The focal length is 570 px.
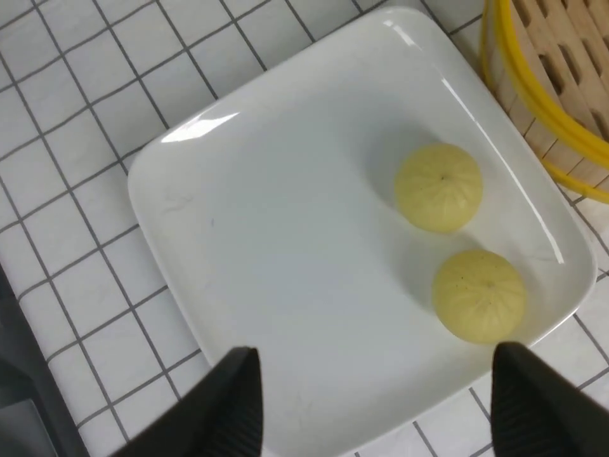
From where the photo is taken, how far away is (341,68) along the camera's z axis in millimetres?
409

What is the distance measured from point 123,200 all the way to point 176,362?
0.401 feet

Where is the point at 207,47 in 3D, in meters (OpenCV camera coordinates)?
(-0.073, -0.136, 0.445)

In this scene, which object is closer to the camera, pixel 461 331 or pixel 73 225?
pixel 461 331

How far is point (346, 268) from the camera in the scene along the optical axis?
1.244ft

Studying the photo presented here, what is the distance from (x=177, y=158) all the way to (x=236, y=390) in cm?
32.3

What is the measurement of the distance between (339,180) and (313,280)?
0.234ft

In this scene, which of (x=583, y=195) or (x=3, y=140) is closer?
(x=583, y=195)

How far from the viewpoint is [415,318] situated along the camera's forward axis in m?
0.36

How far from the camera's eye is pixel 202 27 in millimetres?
452

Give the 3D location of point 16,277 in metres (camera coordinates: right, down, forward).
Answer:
(-0.204, 0.035, 0.429)

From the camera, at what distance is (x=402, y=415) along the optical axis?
34.2 cm

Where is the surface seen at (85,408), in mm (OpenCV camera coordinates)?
(-146, 121, 399)

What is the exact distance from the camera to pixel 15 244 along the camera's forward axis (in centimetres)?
43.4

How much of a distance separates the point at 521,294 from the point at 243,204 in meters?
0.19

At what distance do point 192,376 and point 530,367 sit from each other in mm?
319

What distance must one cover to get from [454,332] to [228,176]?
0.19 meters

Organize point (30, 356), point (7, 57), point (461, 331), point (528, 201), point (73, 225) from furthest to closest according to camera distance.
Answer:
point (30, 356)
point (7, 57)
point (73, 225)
point (528, 201)
point (461, 331)

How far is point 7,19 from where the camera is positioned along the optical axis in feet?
1.56

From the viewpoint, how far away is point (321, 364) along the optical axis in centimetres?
36.8

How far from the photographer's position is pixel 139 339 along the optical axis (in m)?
0.40

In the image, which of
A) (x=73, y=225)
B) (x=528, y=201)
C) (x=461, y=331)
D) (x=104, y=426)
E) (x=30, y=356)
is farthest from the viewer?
(x=30, y=356)

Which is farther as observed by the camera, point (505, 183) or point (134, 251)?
point (134, 251)
